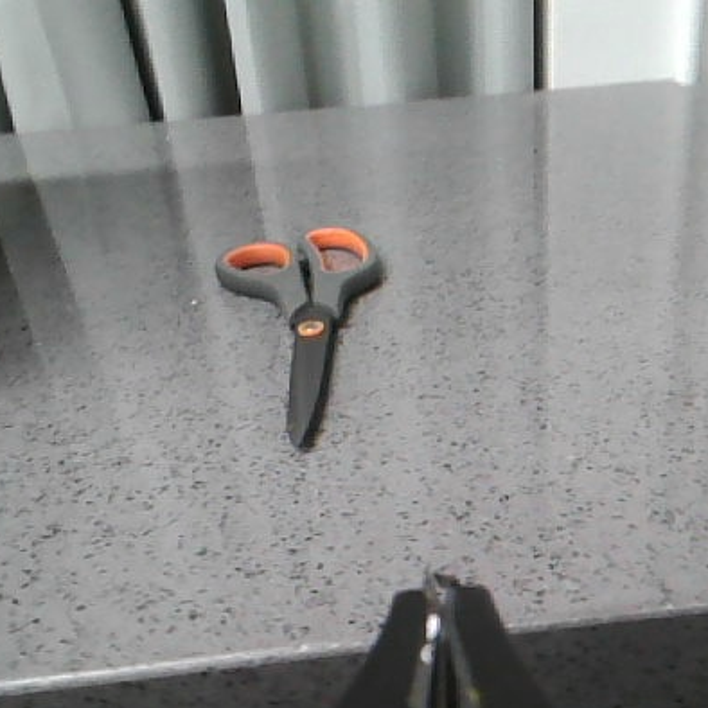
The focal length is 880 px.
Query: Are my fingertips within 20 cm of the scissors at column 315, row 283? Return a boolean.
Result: False
